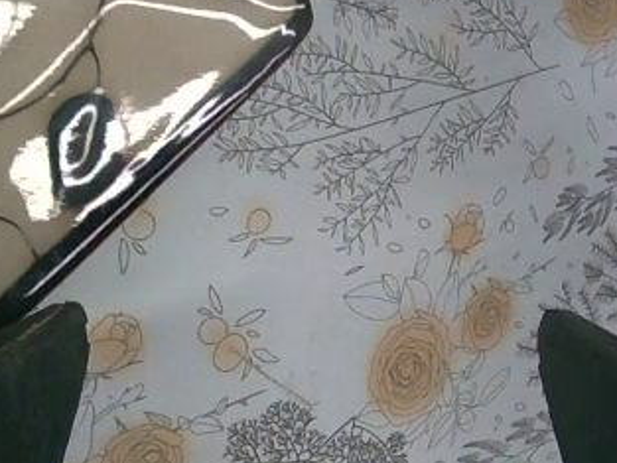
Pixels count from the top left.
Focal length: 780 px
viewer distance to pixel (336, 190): 25.7 centimeters
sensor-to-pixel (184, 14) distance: 18.3 centimeters
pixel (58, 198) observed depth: 16.8 centimeters
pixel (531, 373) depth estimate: 32.8 centimeters
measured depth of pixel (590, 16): 31.6 centimeters
